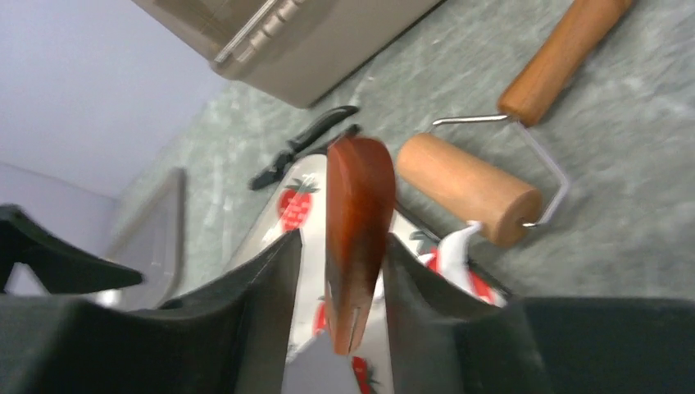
Query: Is the wooden roller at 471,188 less wide than 0.018 m? (Y/N)
Result: N
Query: Measured from the camera, is the wooden roller closer or farther than the strawberry-print tray at 295,208?
Result: Closer
Query: in this photo, which way does the wooden roller have to slide to end up at the strawberry-print tray at 295,208: right or left?
Result: Left
